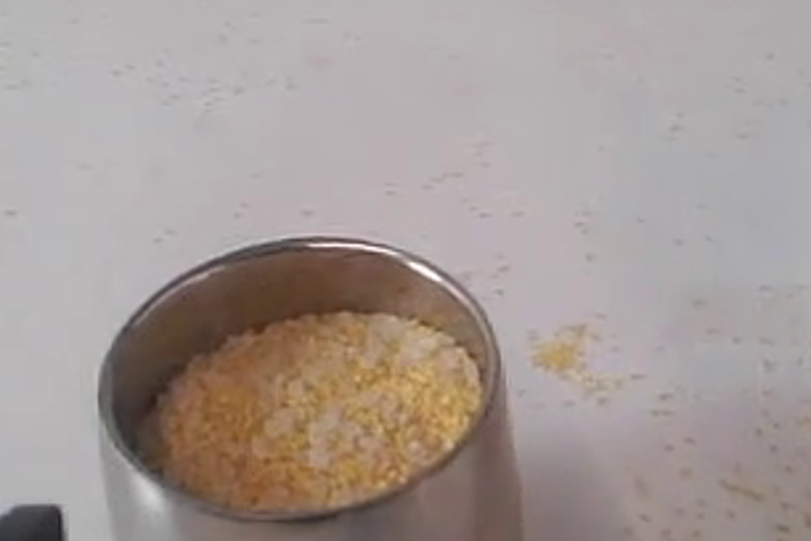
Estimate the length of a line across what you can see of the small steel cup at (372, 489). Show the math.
True size ≈ 6.6 cm
Edge pixels: (114, 525), (515, 470)
Apparent size = √((515 − 114)² + (525 − 470)²) = 405 px
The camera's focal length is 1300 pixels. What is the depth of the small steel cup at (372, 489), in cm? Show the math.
Depth = focal length × true size / apparent size = 1300 × 6.6 / 405 = 21.2 cm
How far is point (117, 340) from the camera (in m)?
0.219
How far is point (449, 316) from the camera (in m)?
0.234
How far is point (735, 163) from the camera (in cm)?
39.0
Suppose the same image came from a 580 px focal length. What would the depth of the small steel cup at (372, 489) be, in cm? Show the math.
Depth = focal length × true size / apparent size = 580 × 6.6 / 405 = 9.5 cm
